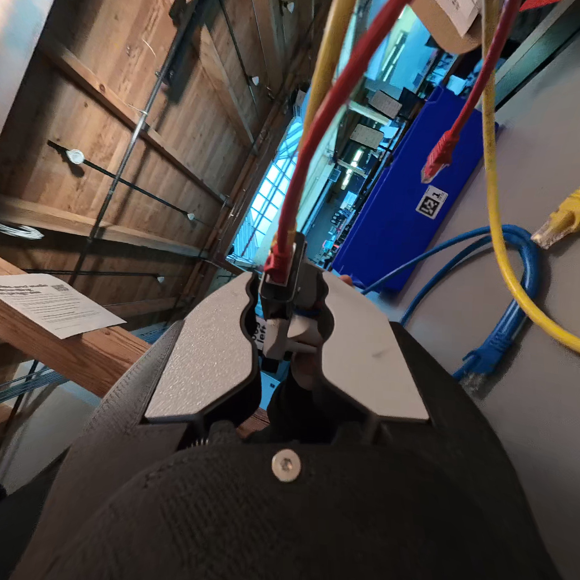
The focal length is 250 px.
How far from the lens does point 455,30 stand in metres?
0.298

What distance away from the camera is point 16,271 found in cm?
102.0

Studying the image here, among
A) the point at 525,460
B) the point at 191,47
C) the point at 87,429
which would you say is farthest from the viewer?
the point at 191,47

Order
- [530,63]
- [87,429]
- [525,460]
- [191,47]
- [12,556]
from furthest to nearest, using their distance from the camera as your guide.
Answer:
1. [191,47]
2. [530,63]
3. [12,556]
4. [525,460]
5. [87,429]

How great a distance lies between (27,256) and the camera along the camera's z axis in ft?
8.128

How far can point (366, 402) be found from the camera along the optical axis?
6.6 cm

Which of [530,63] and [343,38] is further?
[530,63]

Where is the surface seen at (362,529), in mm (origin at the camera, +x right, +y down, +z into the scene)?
(12, 40, 42)

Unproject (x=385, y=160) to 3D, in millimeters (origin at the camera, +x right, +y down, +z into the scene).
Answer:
(1351, -1829, 3581)

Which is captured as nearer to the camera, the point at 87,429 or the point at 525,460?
the point at 87,429

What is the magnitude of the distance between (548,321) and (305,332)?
172mm

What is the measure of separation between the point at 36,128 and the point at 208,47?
2.068 metres

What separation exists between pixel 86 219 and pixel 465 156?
11.550 feet

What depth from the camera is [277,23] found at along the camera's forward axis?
4.277 m

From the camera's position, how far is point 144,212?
3.641m

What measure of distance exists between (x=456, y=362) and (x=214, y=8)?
459.8cm

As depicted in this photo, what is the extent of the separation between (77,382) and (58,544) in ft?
3.734

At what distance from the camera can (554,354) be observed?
0.423 ft

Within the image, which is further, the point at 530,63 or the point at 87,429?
the point at 530,63

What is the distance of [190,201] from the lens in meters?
4.506

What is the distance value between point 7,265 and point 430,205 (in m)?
1.543

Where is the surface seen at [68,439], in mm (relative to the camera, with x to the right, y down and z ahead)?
(-2695, 1827, 3005)

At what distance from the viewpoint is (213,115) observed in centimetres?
397.4
